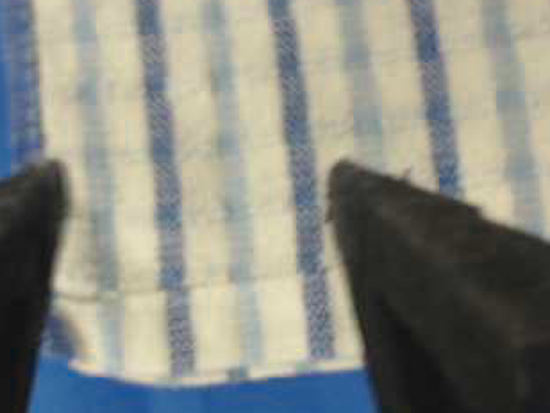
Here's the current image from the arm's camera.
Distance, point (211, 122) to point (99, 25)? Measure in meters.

It comes to 0.031 meters.

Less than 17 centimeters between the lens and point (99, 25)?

no

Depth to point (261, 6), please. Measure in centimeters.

It's 23.0 centimeters away.

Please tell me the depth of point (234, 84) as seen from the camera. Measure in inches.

About 9.1 inches from the camera.

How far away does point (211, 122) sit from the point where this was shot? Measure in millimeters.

I'd estimate 231 millimeters.

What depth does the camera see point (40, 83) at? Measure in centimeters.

The depth is 23.6 centimeters.

